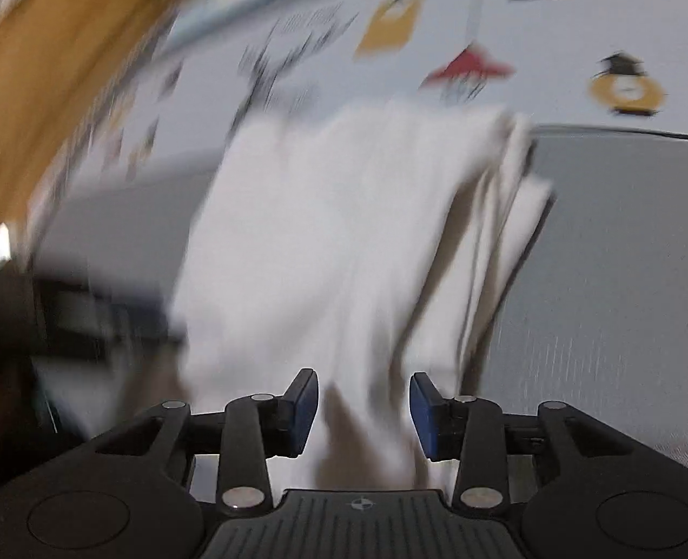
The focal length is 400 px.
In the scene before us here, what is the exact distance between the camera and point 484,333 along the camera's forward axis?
0.22m

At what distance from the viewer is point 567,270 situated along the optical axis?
8.19 inches

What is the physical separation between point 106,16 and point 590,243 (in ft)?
3.88

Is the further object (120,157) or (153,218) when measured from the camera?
(120,157)

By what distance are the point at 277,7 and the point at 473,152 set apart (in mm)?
563

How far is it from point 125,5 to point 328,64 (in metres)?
0.88

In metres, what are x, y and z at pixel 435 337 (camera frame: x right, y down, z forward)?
(0.038, 0.024, 0.167)

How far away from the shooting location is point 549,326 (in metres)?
0.20

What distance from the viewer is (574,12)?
0.28 meters

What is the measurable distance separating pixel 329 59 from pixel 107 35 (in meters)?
0.83

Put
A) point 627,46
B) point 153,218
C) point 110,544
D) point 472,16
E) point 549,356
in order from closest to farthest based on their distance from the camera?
point 110,544, point 549,356, point 627,46, point 472,16, point 153,218

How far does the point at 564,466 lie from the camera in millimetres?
59

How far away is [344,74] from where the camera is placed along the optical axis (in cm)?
38.1

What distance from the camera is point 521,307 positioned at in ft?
0.70

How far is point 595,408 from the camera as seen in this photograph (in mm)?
172

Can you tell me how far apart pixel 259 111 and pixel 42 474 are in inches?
17.31

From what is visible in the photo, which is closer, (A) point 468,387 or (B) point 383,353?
(B) point 383,353

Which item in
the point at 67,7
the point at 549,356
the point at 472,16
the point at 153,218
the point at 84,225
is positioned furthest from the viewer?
the point at 67,7

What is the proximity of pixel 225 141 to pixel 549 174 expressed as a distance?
0.35 meters

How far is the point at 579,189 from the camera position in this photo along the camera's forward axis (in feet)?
0.72

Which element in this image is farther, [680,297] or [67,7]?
[67,7]

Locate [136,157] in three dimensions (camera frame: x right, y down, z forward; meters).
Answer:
(-0.327, -0.192, 0.557)

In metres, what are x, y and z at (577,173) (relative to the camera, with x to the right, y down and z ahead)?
(0.151, -0.070, 0.225)
